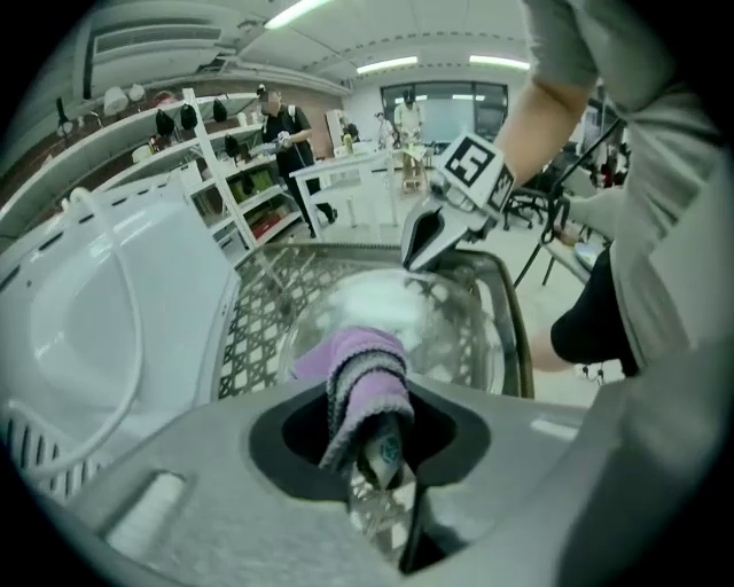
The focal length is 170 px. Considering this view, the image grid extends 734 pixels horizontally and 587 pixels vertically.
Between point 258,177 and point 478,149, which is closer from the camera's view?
point 478,149

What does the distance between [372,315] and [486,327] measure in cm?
15.0

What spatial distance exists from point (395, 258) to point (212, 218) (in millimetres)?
2343

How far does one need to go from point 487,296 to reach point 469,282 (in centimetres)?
3.6

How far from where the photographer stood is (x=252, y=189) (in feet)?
5.187

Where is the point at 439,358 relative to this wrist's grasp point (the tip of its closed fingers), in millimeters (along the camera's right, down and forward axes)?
(78, 28, 75)

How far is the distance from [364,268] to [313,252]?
150mm

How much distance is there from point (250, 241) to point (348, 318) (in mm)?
1968

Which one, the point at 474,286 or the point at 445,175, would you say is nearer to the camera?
the point at 445,175

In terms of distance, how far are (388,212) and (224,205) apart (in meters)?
1.911

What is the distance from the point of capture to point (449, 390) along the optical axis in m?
0.071

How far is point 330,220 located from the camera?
223.7cm

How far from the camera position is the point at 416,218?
24.8cm

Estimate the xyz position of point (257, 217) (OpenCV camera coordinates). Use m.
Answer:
(-1.526, -1.006, 2.112)

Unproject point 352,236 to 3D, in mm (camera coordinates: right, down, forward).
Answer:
(-142, -563, 1834)

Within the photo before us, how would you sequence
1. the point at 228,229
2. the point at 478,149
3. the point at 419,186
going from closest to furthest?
the point at 478,149, the point at 228,229, the point at 419,186

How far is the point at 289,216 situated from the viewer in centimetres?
227.7

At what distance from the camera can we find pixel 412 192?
2.577 m

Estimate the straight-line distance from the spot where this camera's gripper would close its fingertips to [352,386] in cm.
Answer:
4.3

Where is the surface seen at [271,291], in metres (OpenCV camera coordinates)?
(-0.194, 0.007, 0.330)

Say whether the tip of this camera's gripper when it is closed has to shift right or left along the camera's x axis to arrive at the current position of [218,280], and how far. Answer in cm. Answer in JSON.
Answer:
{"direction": "left", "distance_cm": 22.3}

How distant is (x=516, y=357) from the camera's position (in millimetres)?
155

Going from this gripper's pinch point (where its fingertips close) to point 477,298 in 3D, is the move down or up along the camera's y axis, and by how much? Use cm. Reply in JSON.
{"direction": "up", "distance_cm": 3.8}

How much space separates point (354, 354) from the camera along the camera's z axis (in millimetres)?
81

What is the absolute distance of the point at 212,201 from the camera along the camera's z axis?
1562 mm

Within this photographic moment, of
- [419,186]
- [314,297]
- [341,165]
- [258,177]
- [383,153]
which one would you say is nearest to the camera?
[314,297]

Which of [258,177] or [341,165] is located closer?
[341,165]
